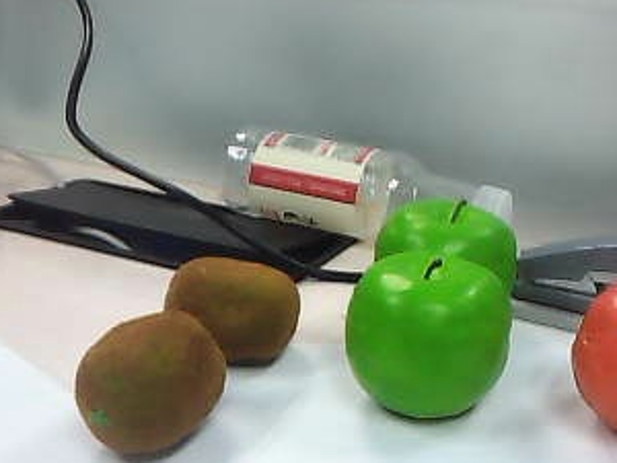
Estimate how far from the lens the spot at column 432, row 365 is.
Answer: Roughly 41.3 centimeters from the viewpoint.
Say how much deeper the spot at column 192, row 192 sits than the spot at column 591, row 441.
Answer: Around 34.2 centimeters, I think.
How far is the spot at column 506, row 31 from the spot at column 190, row 363?
Answer: Somewhere around 31.9 centimeters.
